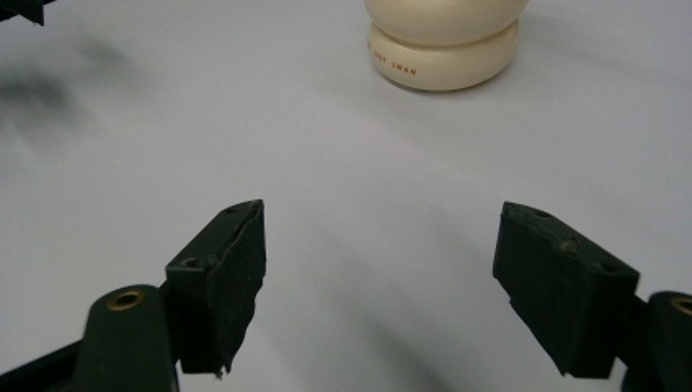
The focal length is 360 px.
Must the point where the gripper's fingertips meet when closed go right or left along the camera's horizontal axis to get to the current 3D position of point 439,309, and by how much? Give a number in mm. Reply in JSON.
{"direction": "right", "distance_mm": 31}

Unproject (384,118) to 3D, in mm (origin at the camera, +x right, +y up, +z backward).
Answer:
(25, 50, -230)

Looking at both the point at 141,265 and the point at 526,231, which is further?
the point at 141,265

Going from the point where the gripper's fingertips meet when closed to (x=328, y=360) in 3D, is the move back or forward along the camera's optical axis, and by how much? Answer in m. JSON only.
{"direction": "forward", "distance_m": 0.033}

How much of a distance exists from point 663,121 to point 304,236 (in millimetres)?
208

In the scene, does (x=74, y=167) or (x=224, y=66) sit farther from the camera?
(x=224, y=66)

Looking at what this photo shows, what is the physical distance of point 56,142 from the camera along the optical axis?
26.9 cm

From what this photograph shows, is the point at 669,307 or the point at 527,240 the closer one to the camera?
the point at 669,307

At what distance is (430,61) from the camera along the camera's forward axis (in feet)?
0.71

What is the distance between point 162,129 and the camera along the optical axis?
0.26 m

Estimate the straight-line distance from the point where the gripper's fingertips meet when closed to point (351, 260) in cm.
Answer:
6.4

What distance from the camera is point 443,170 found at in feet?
0.65

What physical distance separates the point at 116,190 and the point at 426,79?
0.21 metres

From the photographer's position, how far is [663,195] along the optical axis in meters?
0.17

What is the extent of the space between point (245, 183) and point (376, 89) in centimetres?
11.3

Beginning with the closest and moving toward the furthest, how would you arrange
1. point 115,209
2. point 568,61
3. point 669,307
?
point 669,307
point 115,209
point 568,61

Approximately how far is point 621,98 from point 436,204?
137 mm

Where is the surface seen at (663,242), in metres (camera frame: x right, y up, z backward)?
(0.139, -0.020, -0.155)

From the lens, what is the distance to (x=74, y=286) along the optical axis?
187 mm

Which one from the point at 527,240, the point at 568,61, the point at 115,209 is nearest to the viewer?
the point at 527,240

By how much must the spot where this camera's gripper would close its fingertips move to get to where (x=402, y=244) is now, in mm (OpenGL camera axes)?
(19, -17, -60)

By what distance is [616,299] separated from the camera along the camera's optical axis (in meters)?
0.07

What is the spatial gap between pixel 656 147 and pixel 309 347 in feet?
0.67

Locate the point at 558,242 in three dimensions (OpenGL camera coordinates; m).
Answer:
(0.045, -0.010, -0.075)

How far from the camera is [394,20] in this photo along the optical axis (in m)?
0.21

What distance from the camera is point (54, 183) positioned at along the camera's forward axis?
24.0 cm
